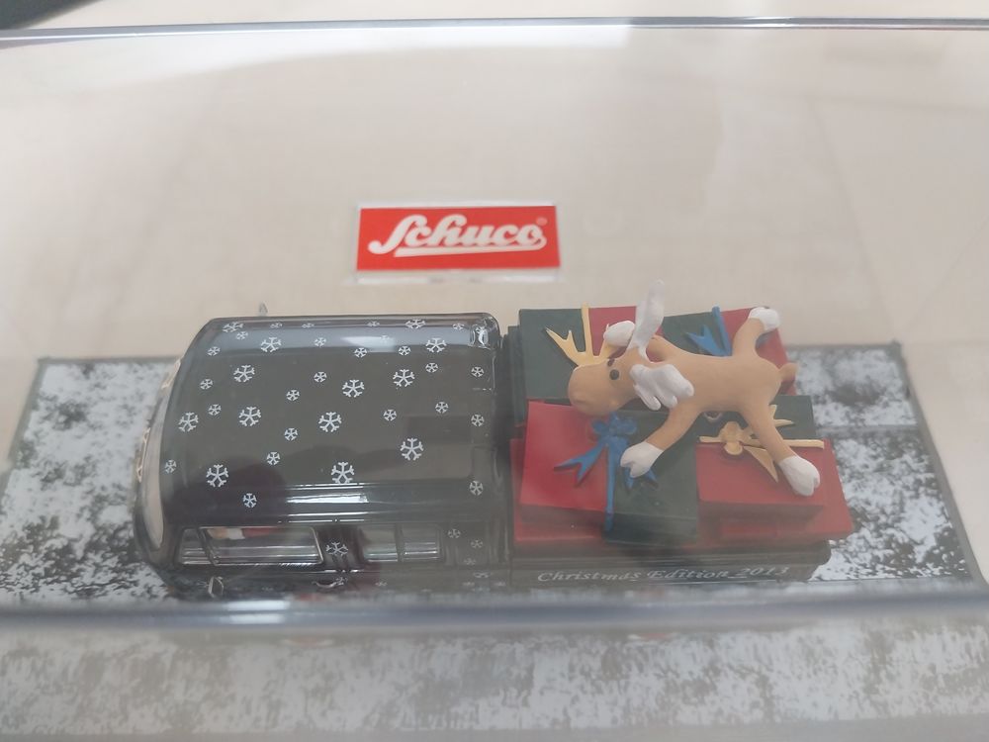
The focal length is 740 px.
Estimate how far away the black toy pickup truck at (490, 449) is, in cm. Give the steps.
Edges: (136, 471), (835, 453)
True size ≈ 11.0 cm
Apparent size = √((835 − 136)² + (471 − 453)²) = 699 px
Depth = focal length × true size / apparent size = 740 × 11.0 / 699 = 11.6 cm
